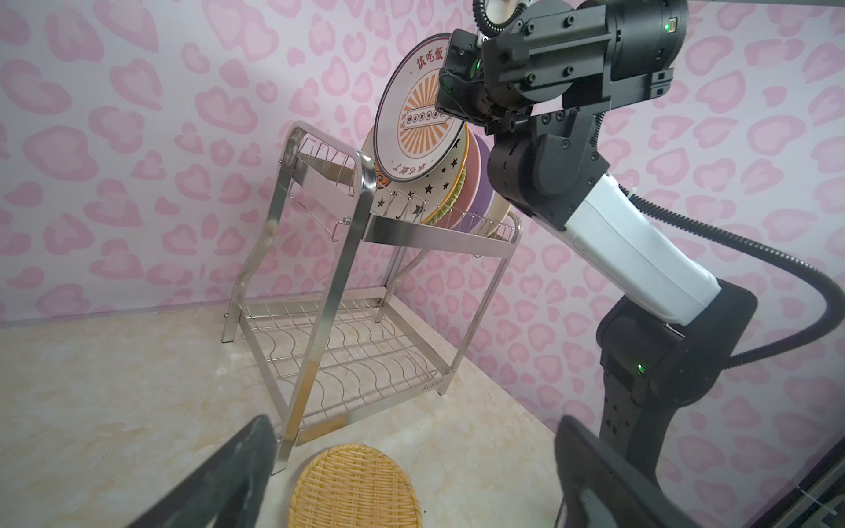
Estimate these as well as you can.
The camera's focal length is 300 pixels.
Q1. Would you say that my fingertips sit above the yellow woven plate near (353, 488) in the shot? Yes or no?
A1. Yes.

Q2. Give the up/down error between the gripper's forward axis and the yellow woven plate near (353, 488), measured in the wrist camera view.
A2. Move 36.6 centimetres down.

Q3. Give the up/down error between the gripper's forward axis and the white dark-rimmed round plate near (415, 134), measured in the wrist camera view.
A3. Move 4.7 centimetres up.

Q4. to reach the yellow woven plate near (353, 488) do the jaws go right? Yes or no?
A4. No.

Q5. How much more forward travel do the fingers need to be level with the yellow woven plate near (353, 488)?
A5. 17.5 centimetres forward.

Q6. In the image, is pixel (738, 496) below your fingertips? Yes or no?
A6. Yes.

